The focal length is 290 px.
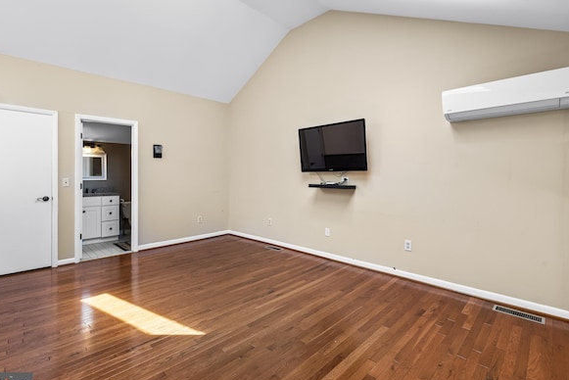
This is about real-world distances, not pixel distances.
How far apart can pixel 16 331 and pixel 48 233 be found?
1.95 m

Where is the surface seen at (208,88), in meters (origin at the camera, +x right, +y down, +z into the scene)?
(-1.48, -1.96, 5.46)

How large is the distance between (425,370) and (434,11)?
331 cm

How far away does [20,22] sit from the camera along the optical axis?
10.7ft

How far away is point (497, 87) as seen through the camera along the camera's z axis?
274cm

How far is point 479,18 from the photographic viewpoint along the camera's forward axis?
283 cm

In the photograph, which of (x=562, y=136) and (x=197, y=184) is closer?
(x=562, y=136)

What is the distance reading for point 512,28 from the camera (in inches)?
113

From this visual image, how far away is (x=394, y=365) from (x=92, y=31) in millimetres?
4943

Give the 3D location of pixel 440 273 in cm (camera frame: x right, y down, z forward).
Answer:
(182, 98, 341)

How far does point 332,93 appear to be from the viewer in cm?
433

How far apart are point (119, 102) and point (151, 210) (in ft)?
6.04

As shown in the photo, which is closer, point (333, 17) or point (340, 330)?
point (340, 330)

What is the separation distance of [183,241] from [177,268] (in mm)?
1532

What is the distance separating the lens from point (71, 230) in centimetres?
409

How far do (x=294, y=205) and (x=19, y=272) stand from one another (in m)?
3.92

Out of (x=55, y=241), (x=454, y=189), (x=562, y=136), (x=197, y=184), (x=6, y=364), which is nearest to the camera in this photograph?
(x=6, y=364)

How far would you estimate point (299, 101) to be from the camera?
480 centimetres

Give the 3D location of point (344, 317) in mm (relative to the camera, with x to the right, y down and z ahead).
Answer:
(544, 1168, 2654)

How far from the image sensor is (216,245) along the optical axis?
5267mm

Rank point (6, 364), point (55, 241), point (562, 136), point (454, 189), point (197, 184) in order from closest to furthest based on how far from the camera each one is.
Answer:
point (6, 364), point (562, 136), point (454, 189), point (55, 241), point (197, 184)

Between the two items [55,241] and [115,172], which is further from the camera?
[115,172]

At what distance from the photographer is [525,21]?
8.61ft
